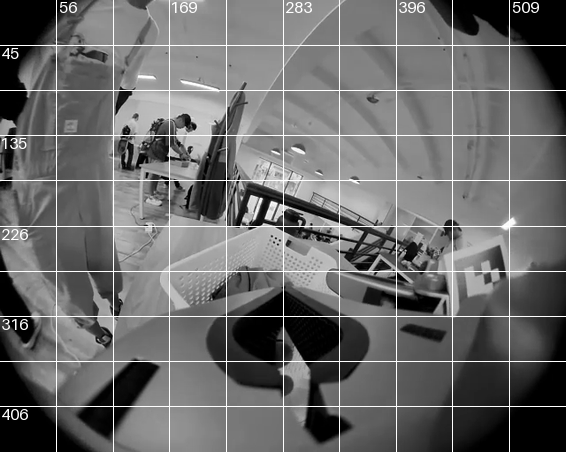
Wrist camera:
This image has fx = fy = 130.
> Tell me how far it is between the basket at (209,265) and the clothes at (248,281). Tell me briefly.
10.2 centimetres
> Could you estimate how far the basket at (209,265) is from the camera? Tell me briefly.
Maybe 22.3 centimetres.
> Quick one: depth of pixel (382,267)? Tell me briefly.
248.6 centimetres from the camera.
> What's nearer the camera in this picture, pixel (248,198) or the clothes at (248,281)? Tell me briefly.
the clothes at (248,281)
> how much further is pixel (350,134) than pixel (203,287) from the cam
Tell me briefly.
About 351.1 centimetres further away.
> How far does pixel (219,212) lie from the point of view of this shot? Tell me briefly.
Looks like 111.4 centimetres.
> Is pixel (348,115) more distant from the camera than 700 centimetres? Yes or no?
no
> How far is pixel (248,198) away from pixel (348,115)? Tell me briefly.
approx 409.9 centimetres
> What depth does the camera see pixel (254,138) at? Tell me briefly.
Its depth is about 550.5 centimetres.
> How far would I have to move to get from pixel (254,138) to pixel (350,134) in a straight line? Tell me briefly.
About 413.6 centimetres apart.
